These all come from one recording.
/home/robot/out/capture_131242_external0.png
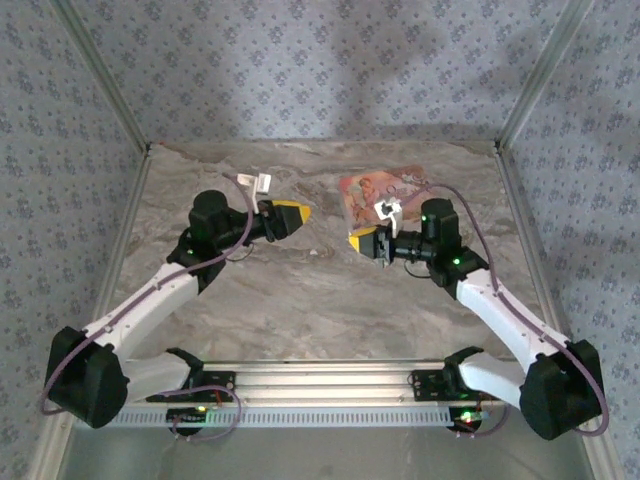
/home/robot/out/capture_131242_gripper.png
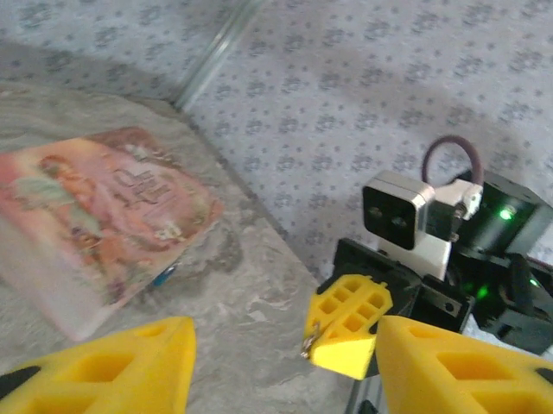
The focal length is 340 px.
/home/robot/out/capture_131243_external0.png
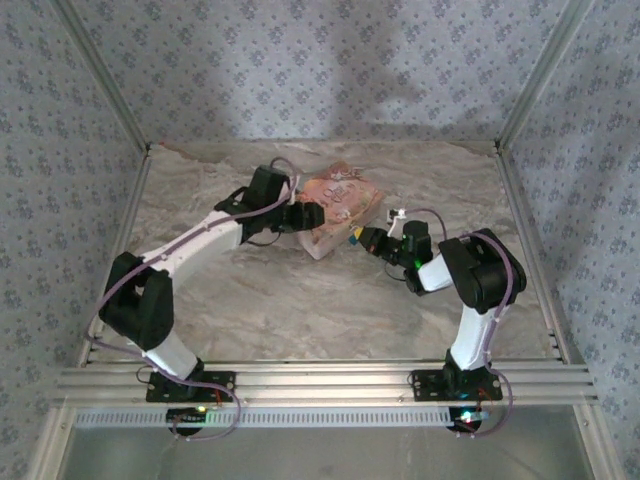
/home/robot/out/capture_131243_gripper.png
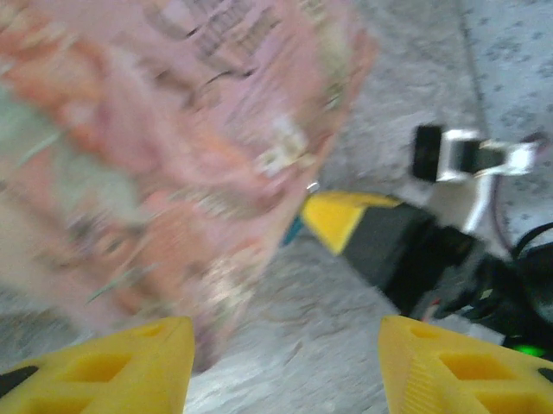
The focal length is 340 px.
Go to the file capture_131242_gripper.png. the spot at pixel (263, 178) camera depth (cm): 81.8
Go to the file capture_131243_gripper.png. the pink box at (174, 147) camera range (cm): 15.0
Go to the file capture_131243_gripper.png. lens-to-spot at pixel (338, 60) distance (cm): 21.7
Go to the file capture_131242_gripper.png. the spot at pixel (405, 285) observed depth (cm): 22.1
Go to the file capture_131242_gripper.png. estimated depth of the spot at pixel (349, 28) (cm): 67.9
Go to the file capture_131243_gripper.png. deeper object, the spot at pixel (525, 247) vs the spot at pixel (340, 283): spot at pixel (340, 283)
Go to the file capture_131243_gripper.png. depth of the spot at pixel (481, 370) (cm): 7.0
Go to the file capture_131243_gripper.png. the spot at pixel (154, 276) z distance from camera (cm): 13.8
